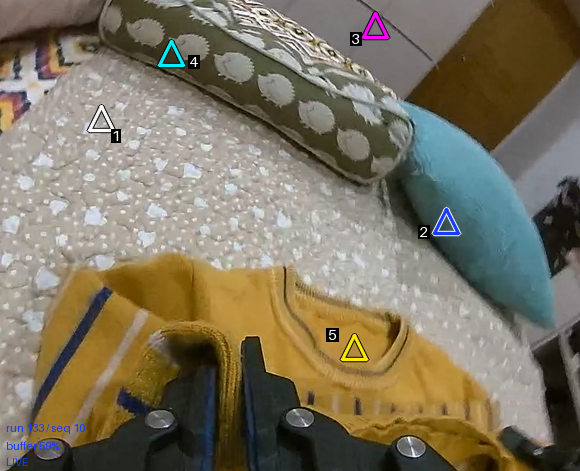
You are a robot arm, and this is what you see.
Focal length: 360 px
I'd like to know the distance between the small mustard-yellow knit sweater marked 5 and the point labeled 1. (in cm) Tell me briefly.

roughly 28.7 cm

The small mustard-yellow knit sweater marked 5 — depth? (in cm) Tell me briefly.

Close to 27.2 cm.

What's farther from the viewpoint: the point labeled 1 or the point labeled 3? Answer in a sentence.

The farther one is the point labeled 3.

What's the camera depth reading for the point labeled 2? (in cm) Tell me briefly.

44.1 cm from the camera.

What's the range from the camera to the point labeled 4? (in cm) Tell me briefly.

Estimated at 33.8 cm.

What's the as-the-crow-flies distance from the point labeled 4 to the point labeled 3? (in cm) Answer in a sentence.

It comes to 175.7 cm.

